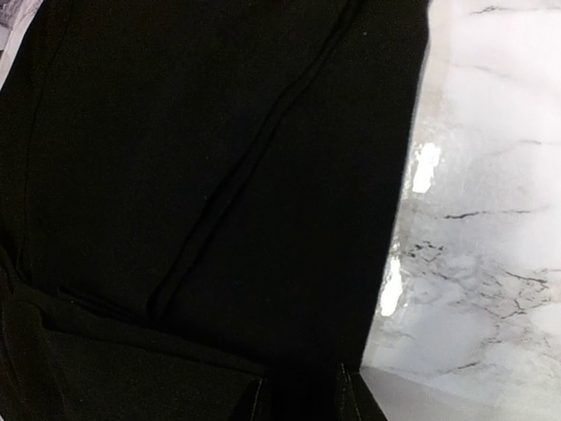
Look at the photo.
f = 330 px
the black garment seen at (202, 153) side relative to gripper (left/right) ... Left
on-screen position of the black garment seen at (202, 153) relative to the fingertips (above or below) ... Above
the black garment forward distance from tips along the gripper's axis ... 5 centimeters
